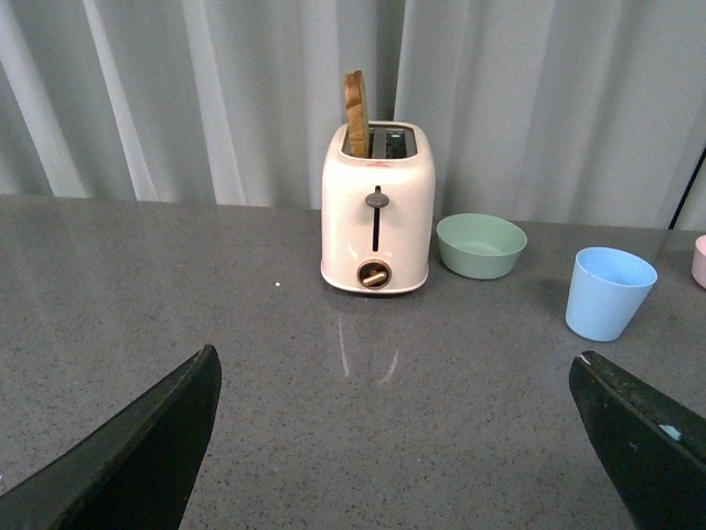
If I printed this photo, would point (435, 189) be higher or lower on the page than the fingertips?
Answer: higher
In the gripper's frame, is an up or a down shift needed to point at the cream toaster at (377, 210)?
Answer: down
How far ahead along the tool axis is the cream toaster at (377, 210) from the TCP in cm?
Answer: 35.9
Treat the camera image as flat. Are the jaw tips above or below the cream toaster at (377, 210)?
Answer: below
